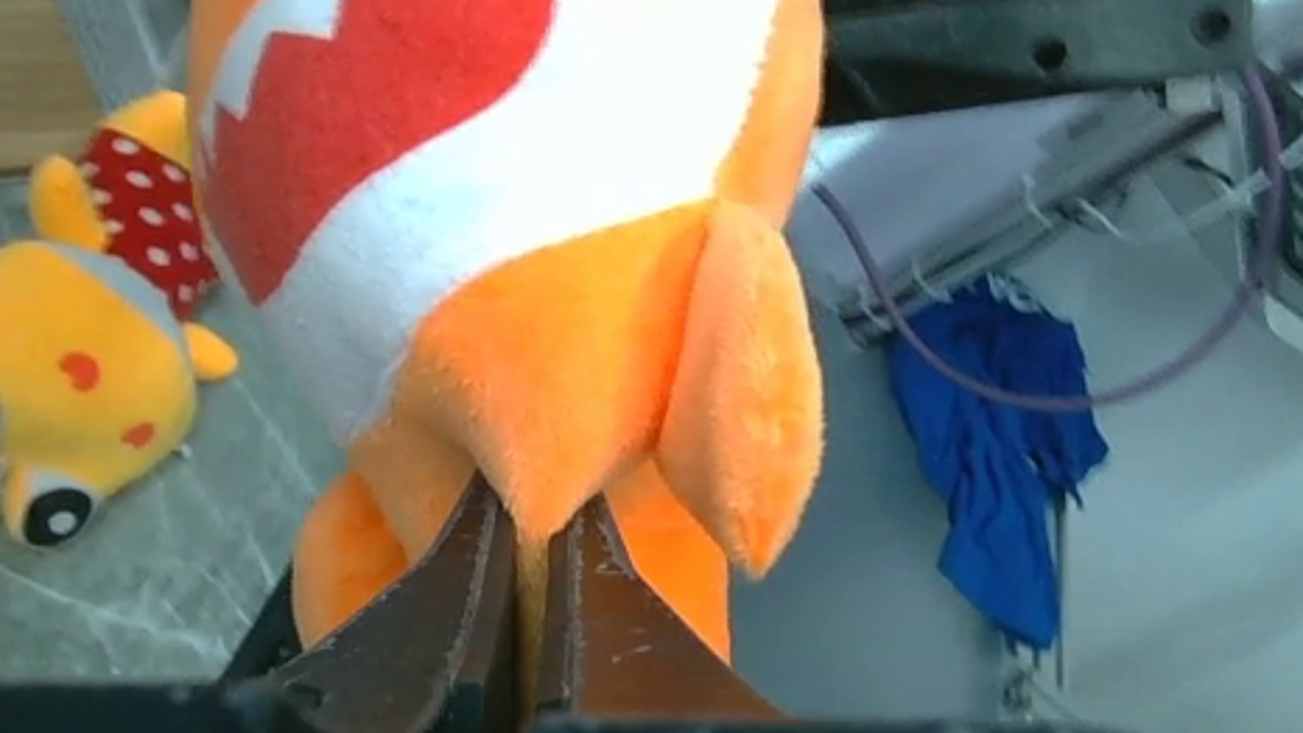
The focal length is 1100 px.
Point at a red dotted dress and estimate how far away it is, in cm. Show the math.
Location: (138, 191)
Edge pixels: (122, 134), (182, 320)
Size in pixels = sqrt((182 - 122)**2 + (320 - 134)**2) = 195 px
Real size ~ 9.0 cm
Depth = focal length * real size / size in pixels = 1100 * 9.0 / 195 = 50.8 cm
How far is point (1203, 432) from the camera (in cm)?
105.4
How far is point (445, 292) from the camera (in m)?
0.128
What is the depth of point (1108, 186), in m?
0.776
